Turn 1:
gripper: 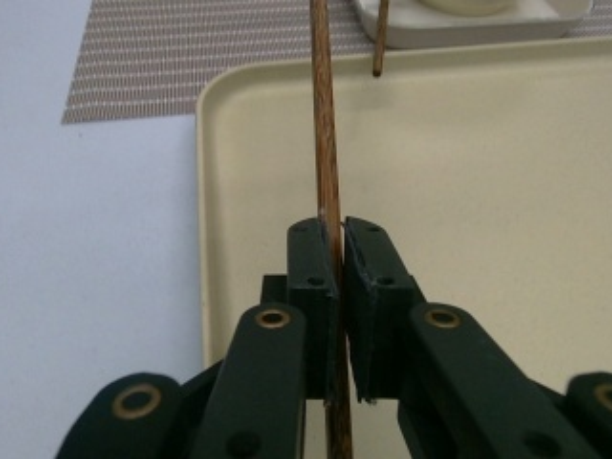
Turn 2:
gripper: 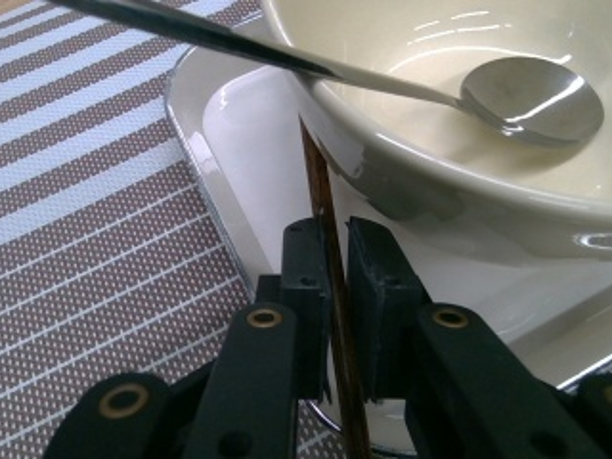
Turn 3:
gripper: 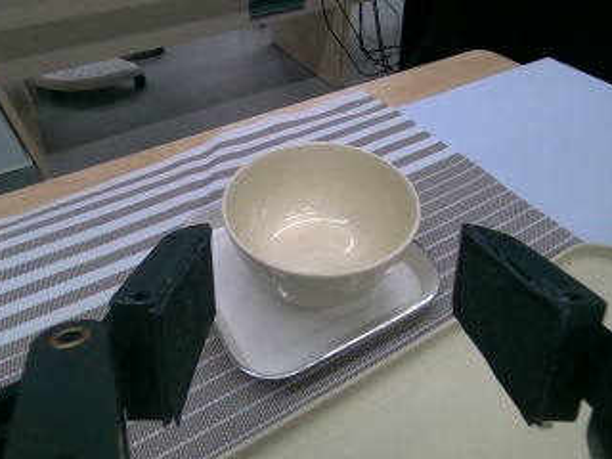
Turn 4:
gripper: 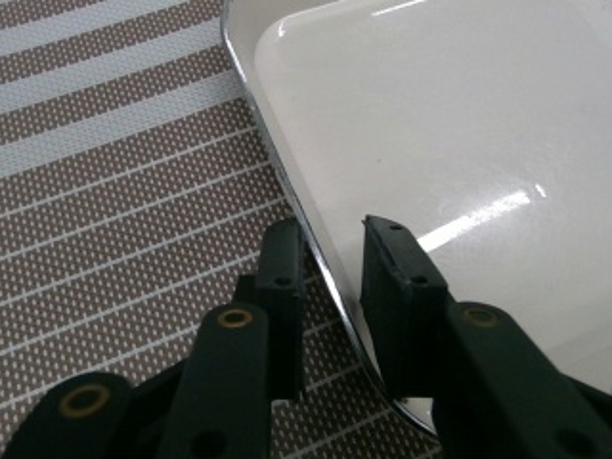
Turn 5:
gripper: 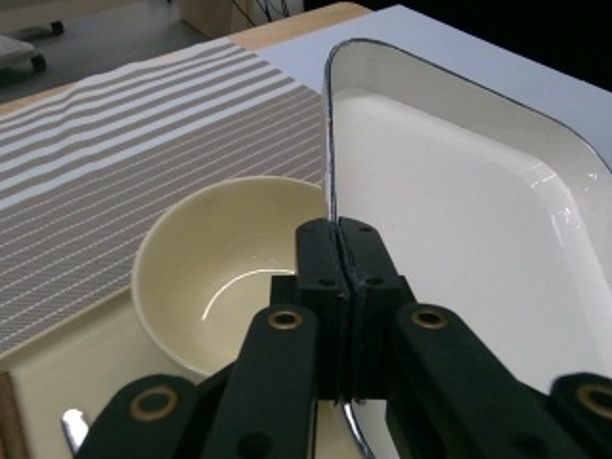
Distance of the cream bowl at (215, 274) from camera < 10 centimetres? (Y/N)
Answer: N.
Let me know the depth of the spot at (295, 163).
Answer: 35.2 centimetres.
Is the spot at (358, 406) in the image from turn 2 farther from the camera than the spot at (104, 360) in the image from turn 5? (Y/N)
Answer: N.
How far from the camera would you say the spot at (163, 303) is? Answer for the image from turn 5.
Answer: 20.9 centimetres.
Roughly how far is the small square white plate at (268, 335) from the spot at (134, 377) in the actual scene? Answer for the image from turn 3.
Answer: 20.0 centimetres.
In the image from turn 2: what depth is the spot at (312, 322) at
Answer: 7.2 centimetres.
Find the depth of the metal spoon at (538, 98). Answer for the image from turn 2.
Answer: 13.2 centimetres.
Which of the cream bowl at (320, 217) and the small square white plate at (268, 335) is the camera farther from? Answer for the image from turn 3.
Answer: The cream bowl.
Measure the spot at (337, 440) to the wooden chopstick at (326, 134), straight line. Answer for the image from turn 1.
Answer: 7.6 centimetres.
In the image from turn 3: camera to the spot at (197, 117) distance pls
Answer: 157.4 centimetres.
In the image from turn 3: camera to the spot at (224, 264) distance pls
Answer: 30.3 centimetres.
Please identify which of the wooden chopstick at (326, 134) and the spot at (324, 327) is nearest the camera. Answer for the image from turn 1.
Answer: The spot at (324, 327).
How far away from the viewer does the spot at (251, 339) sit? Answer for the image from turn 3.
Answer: 26.1 centimetres.
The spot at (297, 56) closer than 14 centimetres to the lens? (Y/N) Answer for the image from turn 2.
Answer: Y.
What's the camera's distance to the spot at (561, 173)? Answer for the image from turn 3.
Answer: 38.6 centimetres.
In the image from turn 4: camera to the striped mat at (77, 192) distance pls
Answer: 11.8 centimetres.
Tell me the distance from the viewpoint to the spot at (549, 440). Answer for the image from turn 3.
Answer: 22.2 centimetres.
